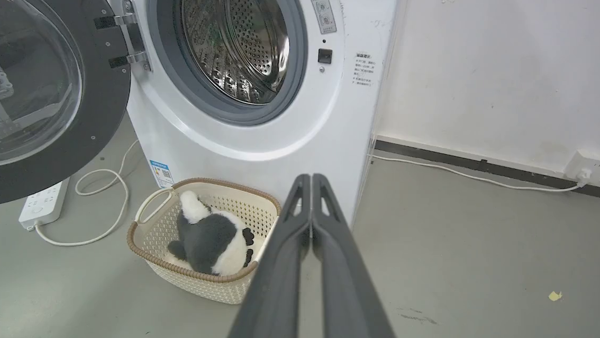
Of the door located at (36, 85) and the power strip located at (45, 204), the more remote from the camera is the power strip.
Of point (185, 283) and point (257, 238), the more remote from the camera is point (257, 238).
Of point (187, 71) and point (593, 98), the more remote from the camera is point (593, 98).
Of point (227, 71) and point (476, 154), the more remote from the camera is point (476, 154).
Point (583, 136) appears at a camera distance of 0.755 m.
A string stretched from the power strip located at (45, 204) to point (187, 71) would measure 0.636 m.
